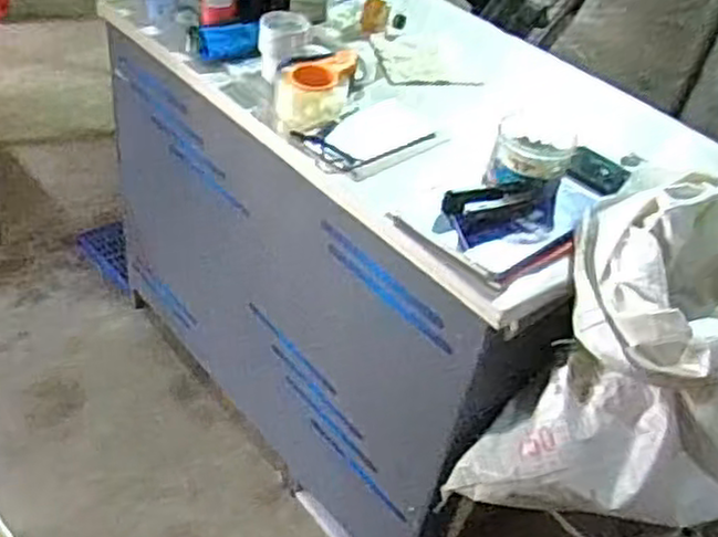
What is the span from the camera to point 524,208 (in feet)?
3.769

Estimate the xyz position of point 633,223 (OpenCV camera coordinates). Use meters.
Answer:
(0.355, -0.056, 1.089)

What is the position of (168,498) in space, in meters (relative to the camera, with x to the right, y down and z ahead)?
(-0.438, 0.532, 1.751)

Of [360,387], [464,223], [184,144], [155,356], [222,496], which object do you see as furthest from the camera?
[155,356]

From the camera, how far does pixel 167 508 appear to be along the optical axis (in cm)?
171.5

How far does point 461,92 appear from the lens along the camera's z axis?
1543 mm

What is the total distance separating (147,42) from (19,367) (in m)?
1.005

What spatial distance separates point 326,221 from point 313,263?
113mm

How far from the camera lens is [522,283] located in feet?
3.655

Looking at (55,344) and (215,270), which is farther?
(55,344)

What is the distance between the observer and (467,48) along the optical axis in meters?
1.647

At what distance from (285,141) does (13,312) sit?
1263 millimetres

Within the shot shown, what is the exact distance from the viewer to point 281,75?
1.367 m

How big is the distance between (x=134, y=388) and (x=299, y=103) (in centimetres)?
103.4

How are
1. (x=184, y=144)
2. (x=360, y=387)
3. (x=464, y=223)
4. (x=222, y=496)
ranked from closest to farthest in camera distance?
(x=464, y=223), (x=360, y=387), (x=184, y=144), (x=222, y=496)

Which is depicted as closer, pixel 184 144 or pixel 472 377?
pixel 472 377

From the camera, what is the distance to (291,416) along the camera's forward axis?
5.373ft

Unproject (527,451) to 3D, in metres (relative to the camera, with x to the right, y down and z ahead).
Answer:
(0.232, 0.256, 1.112)

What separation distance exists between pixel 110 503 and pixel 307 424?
0.499 meters

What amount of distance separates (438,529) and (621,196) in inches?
29.42

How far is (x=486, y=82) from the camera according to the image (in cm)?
159.7

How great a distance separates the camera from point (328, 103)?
1.331 m

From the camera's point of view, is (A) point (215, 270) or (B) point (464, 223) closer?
(B) point (464, 223)
